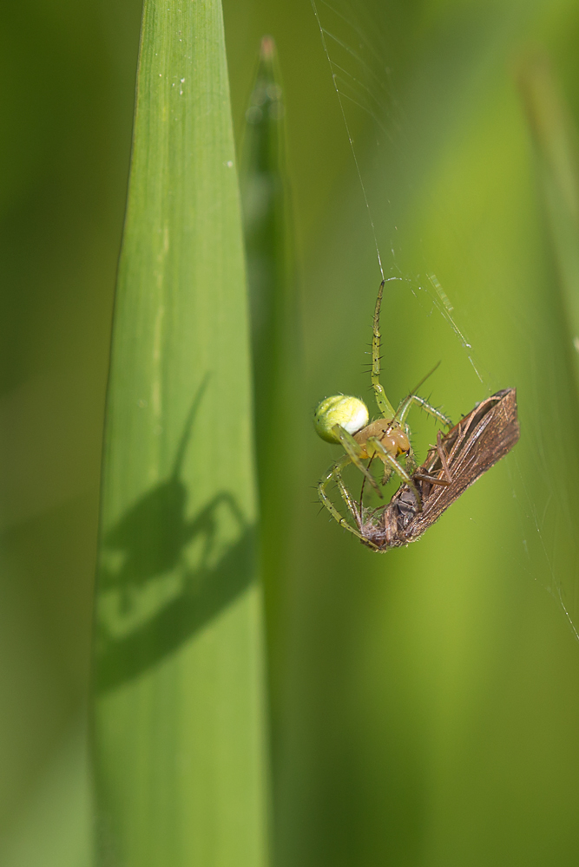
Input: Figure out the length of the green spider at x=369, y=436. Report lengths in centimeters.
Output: 1.3 centimeters
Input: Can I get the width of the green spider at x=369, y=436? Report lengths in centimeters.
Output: 0.7 centimeters
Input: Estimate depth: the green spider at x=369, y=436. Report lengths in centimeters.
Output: 3.9 centimeters
